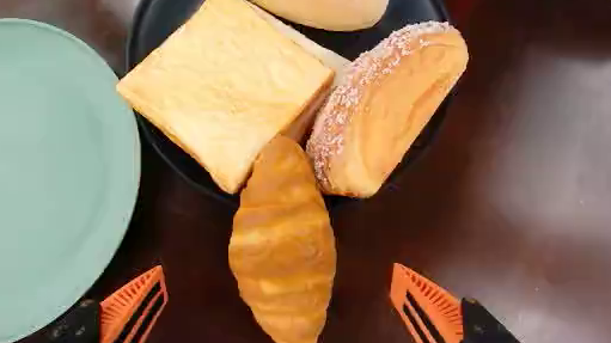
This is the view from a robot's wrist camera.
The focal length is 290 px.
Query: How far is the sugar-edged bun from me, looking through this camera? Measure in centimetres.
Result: 17 centimeters
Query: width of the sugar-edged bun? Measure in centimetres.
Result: 6 centimeters
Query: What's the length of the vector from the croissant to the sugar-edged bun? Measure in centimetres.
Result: 11 centimeters
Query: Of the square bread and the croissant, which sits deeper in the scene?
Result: The square bread
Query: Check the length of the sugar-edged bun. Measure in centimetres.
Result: 13 centimeters
